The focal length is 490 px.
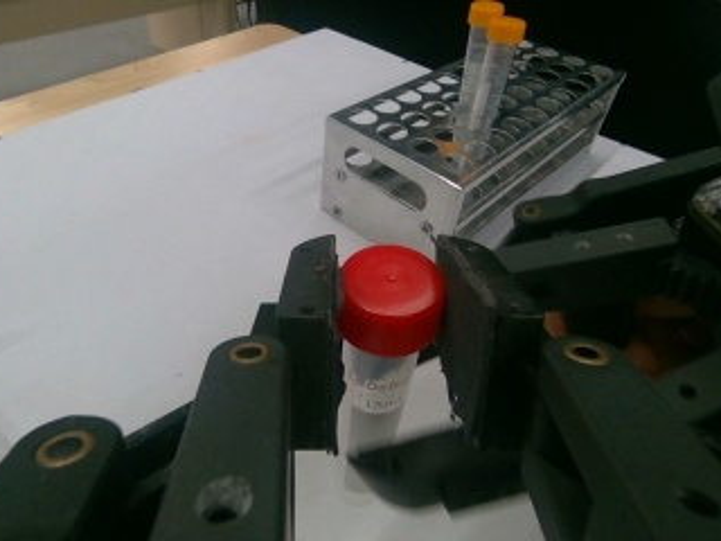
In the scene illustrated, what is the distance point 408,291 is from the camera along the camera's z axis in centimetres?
10.1

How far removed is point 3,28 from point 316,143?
1.335 m

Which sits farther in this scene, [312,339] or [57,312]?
[57,312]

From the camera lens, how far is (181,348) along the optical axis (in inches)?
10.17

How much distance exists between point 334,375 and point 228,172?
32.0 cm

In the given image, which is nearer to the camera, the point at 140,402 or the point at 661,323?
the point at 661,323

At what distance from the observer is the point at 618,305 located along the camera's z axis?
5.90 inches

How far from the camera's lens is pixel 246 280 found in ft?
0.979

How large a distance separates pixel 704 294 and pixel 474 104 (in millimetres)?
222

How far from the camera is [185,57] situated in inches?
21.78

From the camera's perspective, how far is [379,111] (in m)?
0.315

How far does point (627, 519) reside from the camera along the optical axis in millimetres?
51

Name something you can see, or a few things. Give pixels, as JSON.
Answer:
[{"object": "clear tube", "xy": [377, 395]}]

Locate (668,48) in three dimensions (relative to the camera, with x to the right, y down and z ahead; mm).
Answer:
(467, -338, 764)

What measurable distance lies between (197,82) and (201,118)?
73 millimetres

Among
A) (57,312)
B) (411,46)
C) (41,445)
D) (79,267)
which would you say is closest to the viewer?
(41,445)

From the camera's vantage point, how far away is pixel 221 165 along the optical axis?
38.1cm

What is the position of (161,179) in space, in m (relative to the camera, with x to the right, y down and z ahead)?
(-0.150, -0.069, 0.360)
